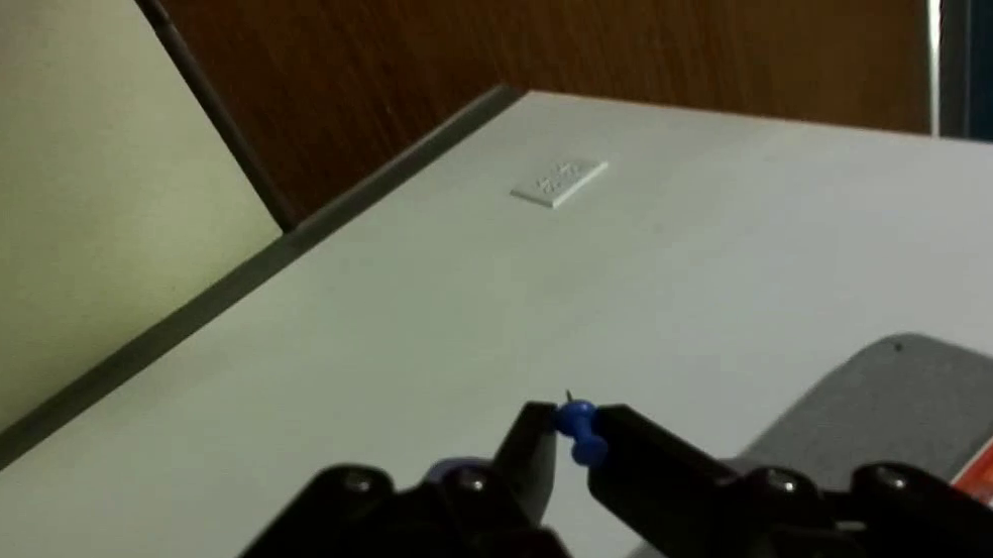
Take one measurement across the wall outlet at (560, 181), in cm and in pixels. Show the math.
True span ≈ 12.8 cm
Opposite edges: (528, 200), (597, 161)
Span in pixels = √((597 − 528)² + (200 − 161)²) = 79 px
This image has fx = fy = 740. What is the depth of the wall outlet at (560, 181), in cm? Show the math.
Distance from the camera = focal length × true span ÷ span in pixels = 740 × 12.8 ÷ 79 = 119.9 cm
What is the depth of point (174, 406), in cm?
115.0
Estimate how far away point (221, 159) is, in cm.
138.0
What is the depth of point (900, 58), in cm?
223.3
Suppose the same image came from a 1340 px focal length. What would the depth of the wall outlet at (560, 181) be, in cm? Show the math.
Distance from the camera = focal length × true span ÷ span in pixels = 1340 × 12.8 ÷ 79 = 217.1 cm
